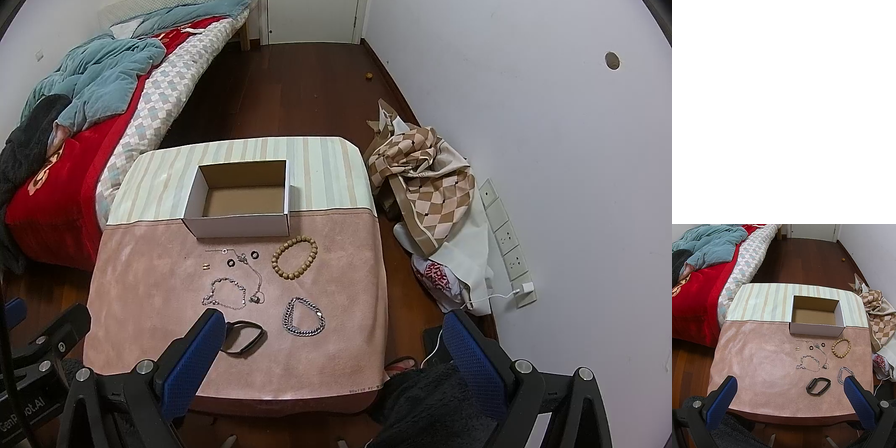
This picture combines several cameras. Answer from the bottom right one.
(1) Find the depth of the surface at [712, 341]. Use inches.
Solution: Approximately 25.3 inches.
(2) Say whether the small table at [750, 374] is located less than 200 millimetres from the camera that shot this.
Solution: No.
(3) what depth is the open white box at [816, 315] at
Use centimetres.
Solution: Approximately 49.5 centimetres.
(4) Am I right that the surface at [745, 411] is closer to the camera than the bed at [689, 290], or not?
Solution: Yes.
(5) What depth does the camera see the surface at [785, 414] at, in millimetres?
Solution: Approximately 333 millimetres.
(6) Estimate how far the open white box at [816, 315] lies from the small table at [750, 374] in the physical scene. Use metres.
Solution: Approximately 0.328 metres.
